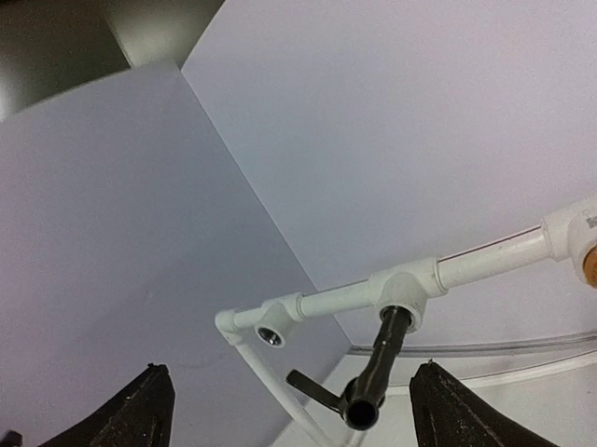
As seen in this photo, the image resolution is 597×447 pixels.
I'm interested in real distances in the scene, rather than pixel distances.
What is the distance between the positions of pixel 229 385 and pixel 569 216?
2.303ft

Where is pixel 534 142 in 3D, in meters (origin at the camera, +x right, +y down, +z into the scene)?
(0.357, -0.121, 0.368)

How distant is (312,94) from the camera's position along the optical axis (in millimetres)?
579

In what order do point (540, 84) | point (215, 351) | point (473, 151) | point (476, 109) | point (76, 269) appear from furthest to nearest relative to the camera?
1. point (215, 351)
2. point (76, 269)
3. point (473, 151)
4. point (476, 109)
5. point (540, 84)

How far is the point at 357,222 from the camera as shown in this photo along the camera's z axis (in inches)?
26.31

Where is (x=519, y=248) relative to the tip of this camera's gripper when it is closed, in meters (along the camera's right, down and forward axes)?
(0.152, -0.035, 0.087)

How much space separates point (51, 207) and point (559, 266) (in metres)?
0.953

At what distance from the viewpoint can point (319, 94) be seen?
0.569 m

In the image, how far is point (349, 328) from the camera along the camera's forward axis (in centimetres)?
87.1

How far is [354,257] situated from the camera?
72.5 centimetres

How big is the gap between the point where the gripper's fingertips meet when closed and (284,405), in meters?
0.425

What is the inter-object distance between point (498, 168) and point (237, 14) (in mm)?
585

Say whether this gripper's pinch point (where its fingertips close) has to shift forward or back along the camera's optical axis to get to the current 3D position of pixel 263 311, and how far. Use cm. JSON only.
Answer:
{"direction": "forward", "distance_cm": 25.4}

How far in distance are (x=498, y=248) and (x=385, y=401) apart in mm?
543

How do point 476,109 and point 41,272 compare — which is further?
point 41,272

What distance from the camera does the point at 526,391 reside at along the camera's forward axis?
0.395 metres

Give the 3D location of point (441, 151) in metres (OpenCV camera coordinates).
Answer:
(0.245, -0.119, 0.477)

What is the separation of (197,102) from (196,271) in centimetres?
43.8

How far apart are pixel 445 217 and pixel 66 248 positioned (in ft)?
2.357

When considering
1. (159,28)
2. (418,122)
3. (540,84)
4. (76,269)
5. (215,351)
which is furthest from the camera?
(159,28)

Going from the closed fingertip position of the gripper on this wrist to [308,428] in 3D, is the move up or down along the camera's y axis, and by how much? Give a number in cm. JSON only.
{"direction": "down", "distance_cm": 28.7}

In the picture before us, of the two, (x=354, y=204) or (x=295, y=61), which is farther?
(x=354, y=204)

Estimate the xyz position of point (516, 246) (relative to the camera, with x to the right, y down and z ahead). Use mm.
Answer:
(153, 15, 182)

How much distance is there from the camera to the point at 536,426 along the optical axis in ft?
1.069

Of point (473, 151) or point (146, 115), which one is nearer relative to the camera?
point (473, 151)

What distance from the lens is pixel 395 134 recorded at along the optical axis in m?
0.517

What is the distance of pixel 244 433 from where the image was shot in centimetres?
63.9
